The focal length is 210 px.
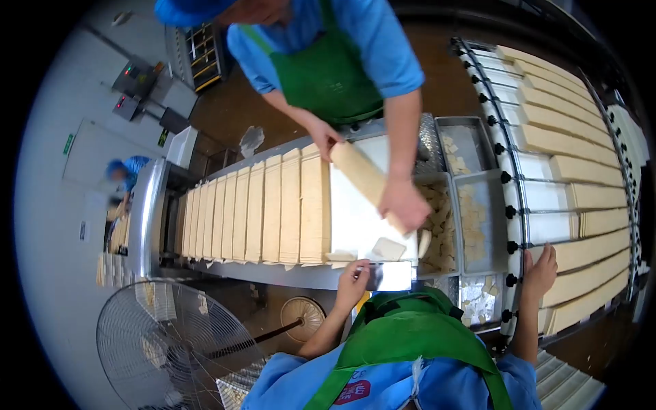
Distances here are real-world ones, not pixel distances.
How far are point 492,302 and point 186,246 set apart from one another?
2.077 metres

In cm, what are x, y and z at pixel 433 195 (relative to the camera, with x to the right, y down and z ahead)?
(62.2, -11.5, 121.4)

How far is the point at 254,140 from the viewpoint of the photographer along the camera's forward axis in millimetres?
2255

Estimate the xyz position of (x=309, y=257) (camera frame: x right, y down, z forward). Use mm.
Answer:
(-75, 130, 607)

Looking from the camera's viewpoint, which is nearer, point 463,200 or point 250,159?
point 250,159

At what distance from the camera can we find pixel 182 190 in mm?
1207

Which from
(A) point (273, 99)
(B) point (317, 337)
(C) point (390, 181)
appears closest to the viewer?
(B) point (317, 337)

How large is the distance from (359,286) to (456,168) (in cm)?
132.0

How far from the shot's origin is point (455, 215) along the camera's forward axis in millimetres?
1167

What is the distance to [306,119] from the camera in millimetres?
585

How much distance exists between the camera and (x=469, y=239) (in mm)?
1225

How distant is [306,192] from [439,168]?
3.646ft

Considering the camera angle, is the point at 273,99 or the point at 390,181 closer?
the point at 390,181

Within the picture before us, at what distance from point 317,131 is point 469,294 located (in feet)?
4.675

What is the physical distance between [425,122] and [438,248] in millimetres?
969

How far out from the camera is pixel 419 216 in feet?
1.483

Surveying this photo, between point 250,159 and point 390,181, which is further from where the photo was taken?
point 250,159

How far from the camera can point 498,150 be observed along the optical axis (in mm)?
442

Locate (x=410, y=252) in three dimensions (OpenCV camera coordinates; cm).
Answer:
(20.5, 10.4, 54.0)

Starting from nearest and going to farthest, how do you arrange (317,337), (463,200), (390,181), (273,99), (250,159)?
1. (317,337)
2. (390,181)
3. (273,99)
4. (250,159)
5. (463,200)

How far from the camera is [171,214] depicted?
111.4cm

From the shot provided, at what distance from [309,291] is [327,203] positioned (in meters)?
1.199

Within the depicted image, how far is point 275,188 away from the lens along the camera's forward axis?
2.372 ft
